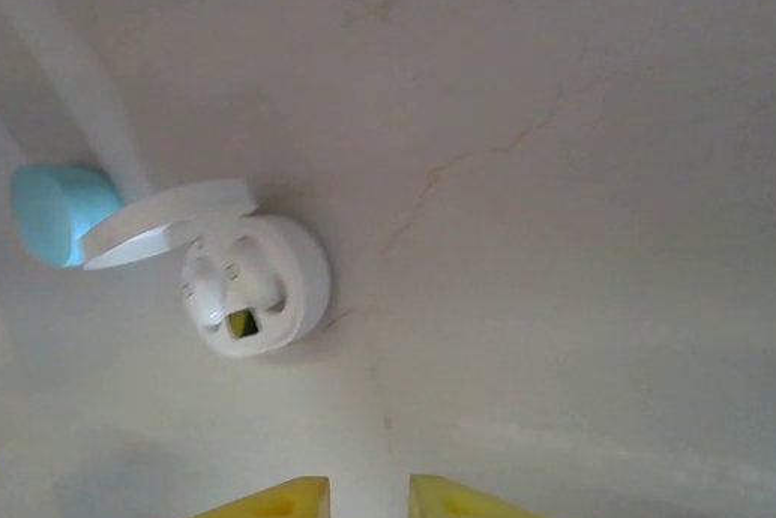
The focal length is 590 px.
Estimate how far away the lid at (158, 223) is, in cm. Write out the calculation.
Physical span ~ 5.0 cm
Opposite edges: (83, 252), (249, 189)
Span in pixels = sqrt((249 - 83)**2 + (252 - 189)**2) = 178 px
Depth = focal length * physical span / span in pixels = 590 * 5.0 / 178 = 16.6 cm
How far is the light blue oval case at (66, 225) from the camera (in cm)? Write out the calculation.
Physical span ~ 4.1 cm
Opposite edges: (66, 165), (66, 266)
Span in pixels = 266 - 165 = 101 px
Depth = focal length * physical span / span in pixels = 590 * 4.1 / 101 = 24.0 cm
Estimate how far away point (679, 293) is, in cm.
11.8
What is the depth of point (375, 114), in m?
0.153
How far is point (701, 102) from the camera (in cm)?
10.7
